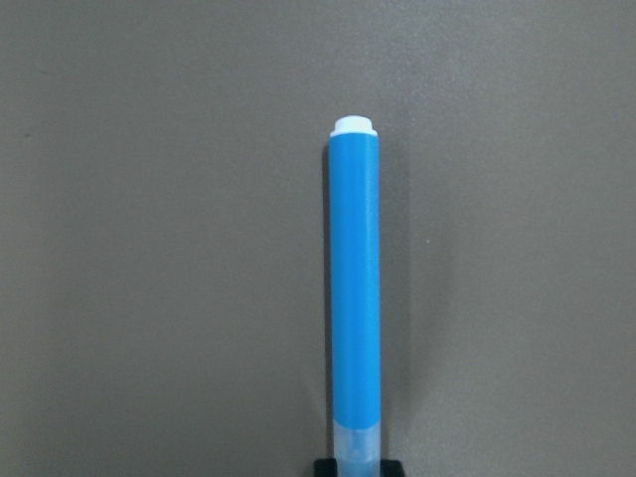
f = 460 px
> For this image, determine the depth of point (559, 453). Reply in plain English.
Estimated at 161 mm.
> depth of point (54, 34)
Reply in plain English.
Estimated at 151 mm.
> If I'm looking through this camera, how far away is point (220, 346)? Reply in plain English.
Approximately 155 mm.
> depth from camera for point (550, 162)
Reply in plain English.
I'd say 159 mm.
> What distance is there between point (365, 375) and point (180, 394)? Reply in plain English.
Just about 63 mm.
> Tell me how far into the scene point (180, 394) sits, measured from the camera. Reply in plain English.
Roughly 155 mm.
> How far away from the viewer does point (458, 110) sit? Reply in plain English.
Estimated at 157 mm.
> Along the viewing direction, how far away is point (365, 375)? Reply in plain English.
About 142 mm.
